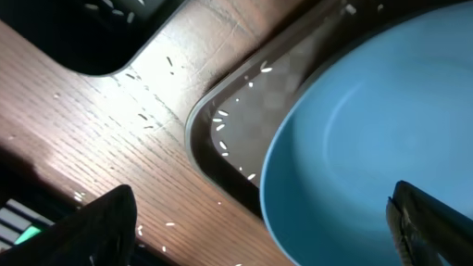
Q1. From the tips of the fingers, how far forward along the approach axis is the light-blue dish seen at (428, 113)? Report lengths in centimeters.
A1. That'd be 9.9 cm.

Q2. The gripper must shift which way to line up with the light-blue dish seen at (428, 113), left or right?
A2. Going by the photo, right.

